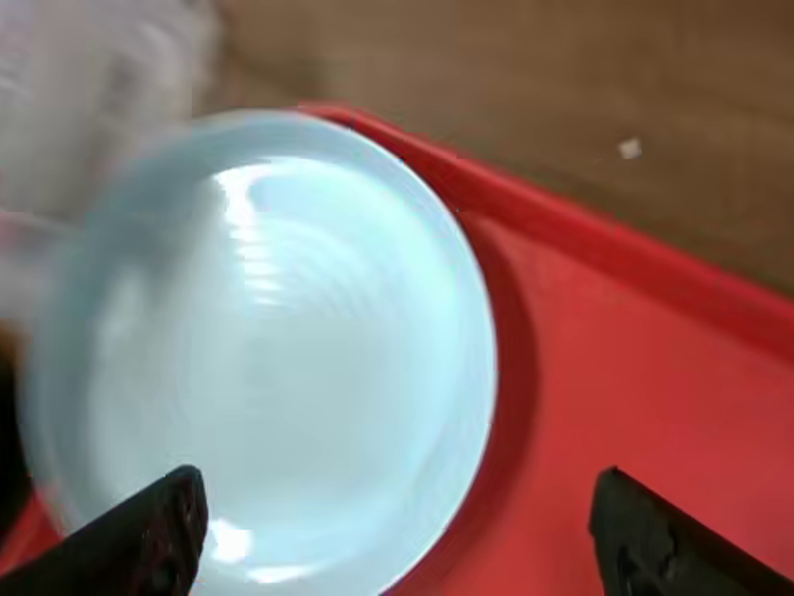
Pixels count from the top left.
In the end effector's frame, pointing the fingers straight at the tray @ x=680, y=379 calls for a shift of 9.5 centimetres to the right and 3.0 centimetres down.
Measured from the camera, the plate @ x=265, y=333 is 23.2 centimetres away.
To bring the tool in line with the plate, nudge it left.
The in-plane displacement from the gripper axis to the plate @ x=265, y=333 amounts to 5.8 centimetres to the left and 4.0 centimetres down.
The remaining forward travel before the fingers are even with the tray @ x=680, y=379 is 8.2 centimetres.
